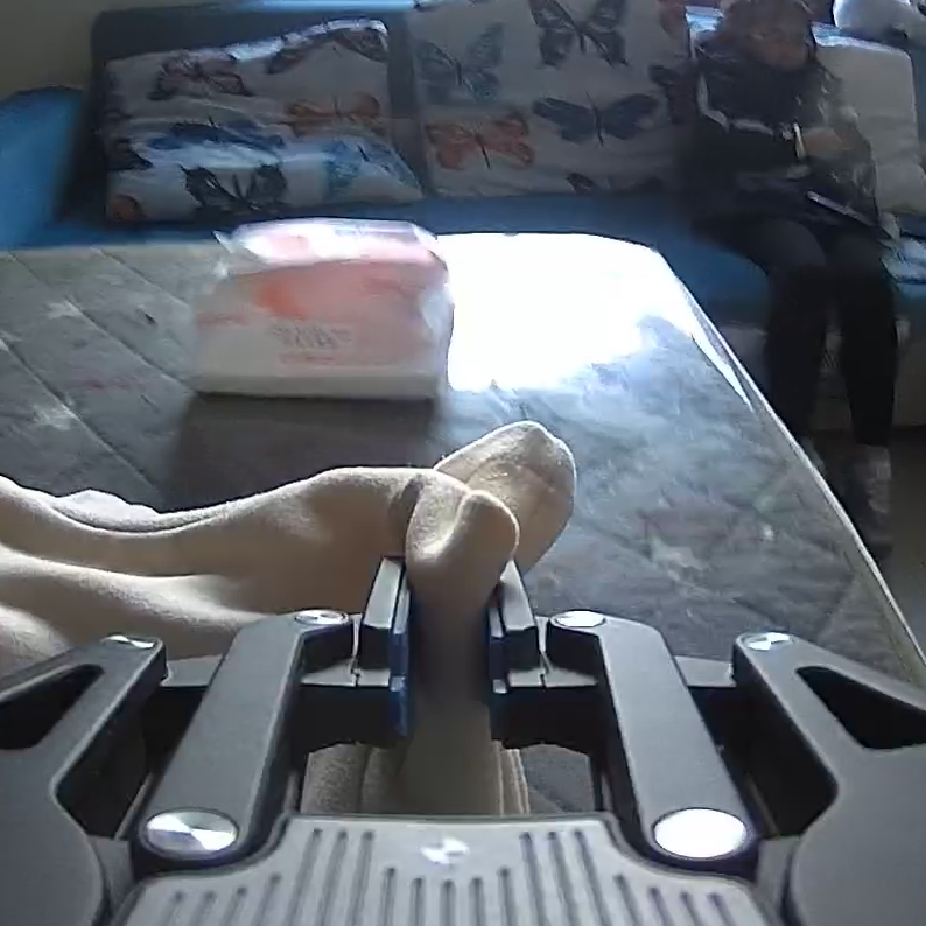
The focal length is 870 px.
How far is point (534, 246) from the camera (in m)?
0.577
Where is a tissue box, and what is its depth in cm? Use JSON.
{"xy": [311, 307], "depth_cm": 39.1}
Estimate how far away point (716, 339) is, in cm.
46.6
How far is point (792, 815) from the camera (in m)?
0.065
